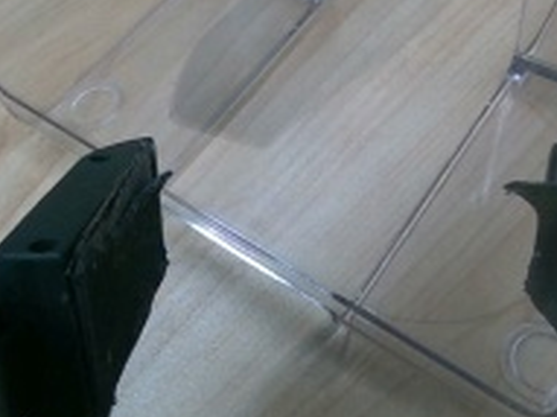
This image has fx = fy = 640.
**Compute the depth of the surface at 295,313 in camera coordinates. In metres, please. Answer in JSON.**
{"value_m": 0.132}

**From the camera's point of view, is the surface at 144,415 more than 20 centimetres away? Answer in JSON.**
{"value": false}

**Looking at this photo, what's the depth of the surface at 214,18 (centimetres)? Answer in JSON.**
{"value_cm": 18.0}

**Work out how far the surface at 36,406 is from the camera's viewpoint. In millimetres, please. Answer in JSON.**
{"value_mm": 76}

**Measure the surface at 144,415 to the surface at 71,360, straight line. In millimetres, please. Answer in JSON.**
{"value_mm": 58}

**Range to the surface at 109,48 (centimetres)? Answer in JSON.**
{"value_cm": 18.1}

